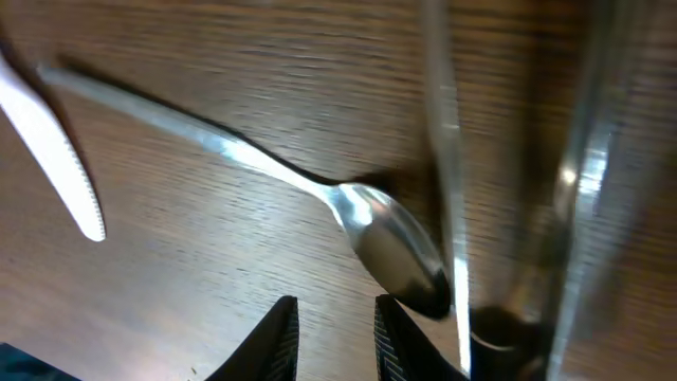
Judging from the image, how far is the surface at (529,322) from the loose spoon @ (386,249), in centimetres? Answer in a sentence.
A string stretched from the surface at (529,322) to the loose spoon @ (386,249) would measure 4.6 centimetres.
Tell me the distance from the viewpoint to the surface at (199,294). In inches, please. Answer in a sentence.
The camera sees the surface at (199,294) at a depth of 6.3 inches.
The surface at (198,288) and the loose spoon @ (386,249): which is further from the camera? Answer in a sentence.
Of the surface at (198,288) and the loose spoon @ (386,249), the one sitting further away is the surface at (198,288).
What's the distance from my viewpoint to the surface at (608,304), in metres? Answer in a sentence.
The camera sees the surface at (608,304) at a depth of 0.085 metres.
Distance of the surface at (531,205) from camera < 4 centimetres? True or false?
False
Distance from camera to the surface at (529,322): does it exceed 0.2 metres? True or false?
False
